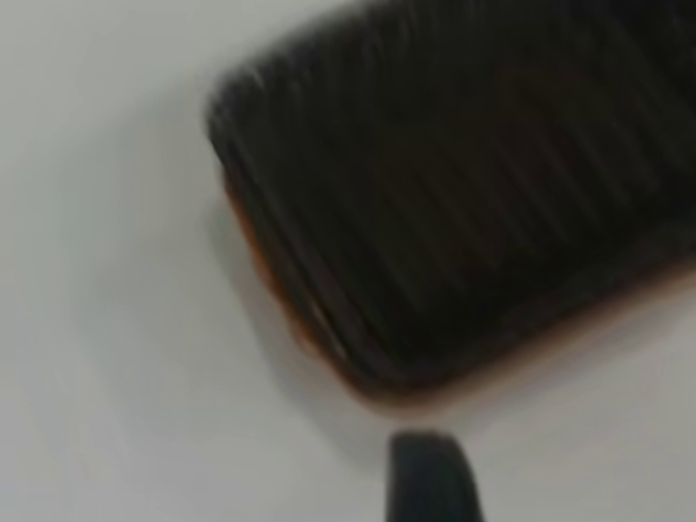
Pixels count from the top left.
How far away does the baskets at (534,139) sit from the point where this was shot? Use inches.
The baskets at (534,139) sits about 25.5 inches away.
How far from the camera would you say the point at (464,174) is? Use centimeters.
Roughly 63.9 centimeters.
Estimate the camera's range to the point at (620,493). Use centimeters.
Maybe 63.8 centimeters.
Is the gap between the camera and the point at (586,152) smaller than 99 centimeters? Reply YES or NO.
YES
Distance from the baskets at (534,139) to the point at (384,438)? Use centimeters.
roughly 18.7 centimeters
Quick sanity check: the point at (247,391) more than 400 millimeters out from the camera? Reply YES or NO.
YES
